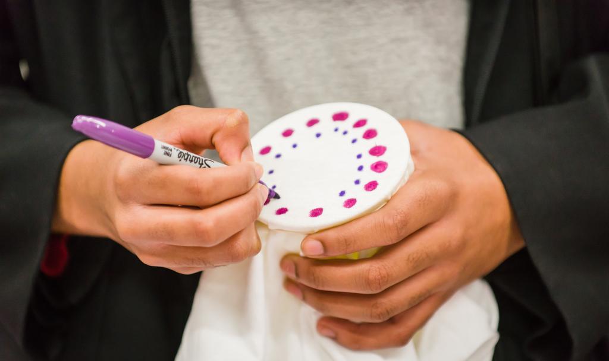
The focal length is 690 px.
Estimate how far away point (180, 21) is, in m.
0.621
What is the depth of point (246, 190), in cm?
46.7
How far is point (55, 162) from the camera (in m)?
0.571
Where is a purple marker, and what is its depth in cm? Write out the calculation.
Location: (143, 145)
Edge pixels: (74, 121), (278, 196)
Apparent size = √((278 - 74)² + (196 - 121)²) = 217 px
Actual size ≈ 13.0 cm
Depth = focal length · actual size / apparent size = 690 · 13.0 / 217 = 41.3 cm
